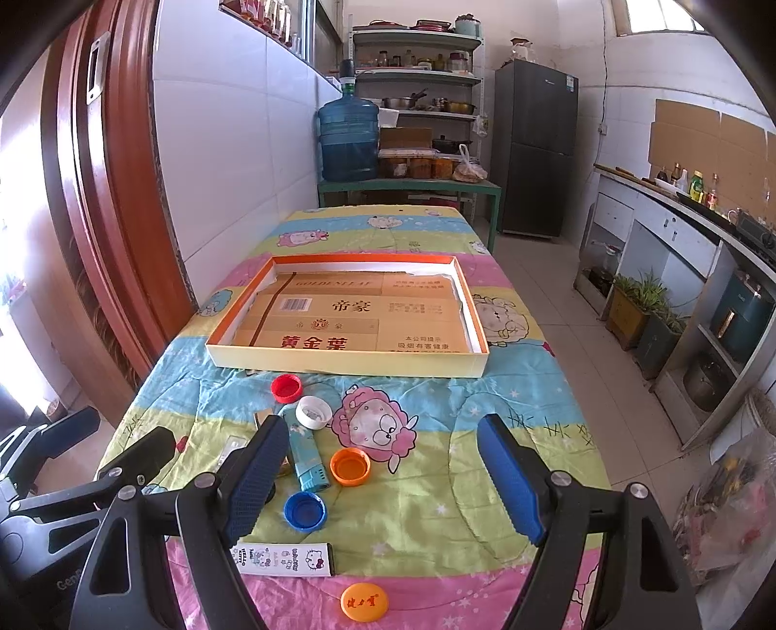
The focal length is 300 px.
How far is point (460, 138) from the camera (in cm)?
203.9
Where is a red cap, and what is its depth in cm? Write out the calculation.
Pixel: (286, 388)
Opposite edges: (273, 395), (301, 381)
Size in the image = √((301 - 273)² + (395 - 381)²) = 31 px
True size ≈ 3.1 cm
Distance = focal length · true size / size in the image = 300 · 3.1 / 31 = 30.0 cm
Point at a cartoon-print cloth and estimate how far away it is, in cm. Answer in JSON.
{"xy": [427, 530], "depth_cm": 17.9}
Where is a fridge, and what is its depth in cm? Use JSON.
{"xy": [534, 112], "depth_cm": 149.5}
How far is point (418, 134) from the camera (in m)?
1.14
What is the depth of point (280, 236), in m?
0.64
